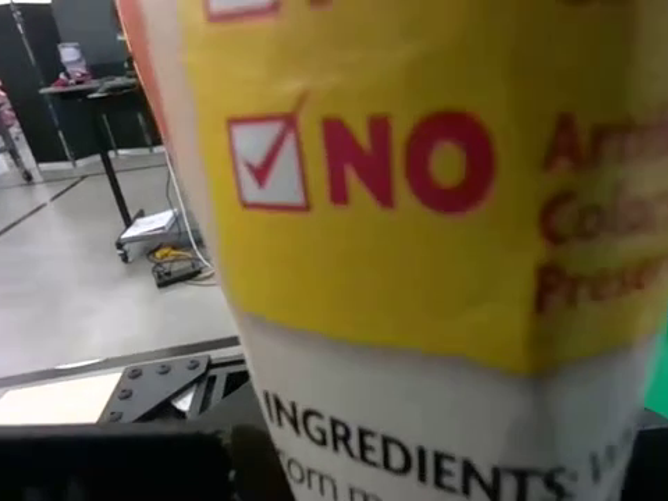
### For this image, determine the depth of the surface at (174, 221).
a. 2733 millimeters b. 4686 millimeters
a

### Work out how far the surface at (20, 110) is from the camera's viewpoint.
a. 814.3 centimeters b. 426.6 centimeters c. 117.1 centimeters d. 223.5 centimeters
b

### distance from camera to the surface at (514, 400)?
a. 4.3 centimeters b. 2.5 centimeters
a

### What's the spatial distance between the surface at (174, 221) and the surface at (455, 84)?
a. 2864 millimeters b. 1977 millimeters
a

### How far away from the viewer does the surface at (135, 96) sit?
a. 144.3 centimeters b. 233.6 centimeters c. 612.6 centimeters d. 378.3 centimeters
b

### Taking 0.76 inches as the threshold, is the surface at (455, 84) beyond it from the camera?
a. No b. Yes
b

